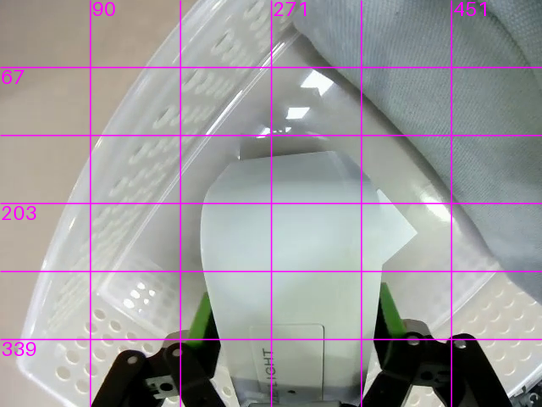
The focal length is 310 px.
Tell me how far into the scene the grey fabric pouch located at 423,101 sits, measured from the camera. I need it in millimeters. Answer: 100
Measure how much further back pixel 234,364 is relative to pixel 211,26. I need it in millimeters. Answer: 30
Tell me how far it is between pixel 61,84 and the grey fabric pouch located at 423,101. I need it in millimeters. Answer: 173
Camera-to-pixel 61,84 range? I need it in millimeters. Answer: 128
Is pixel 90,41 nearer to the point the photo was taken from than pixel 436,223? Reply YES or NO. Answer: YES
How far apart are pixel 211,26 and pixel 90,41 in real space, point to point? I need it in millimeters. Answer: 106
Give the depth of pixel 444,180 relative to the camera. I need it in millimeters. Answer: 132
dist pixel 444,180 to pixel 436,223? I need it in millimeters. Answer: 33
